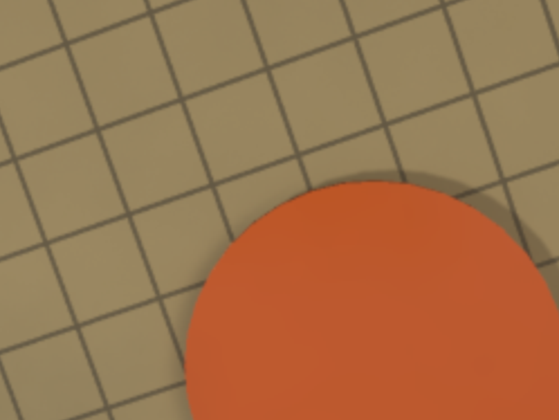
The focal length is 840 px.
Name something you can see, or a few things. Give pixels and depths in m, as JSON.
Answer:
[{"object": "coaster", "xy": [376, 367], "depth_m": 0.211}]

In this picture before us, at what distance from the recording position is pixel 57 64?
0.684ft

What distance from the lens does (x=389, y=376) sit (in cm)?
21.1

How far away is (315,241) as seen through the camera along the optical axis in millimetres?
207

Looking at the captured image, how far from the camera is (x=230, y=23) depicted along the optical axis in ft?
0.671

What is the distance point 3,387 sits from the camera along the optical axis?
221mm

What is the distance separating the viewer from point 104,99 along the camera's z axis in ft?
0.686
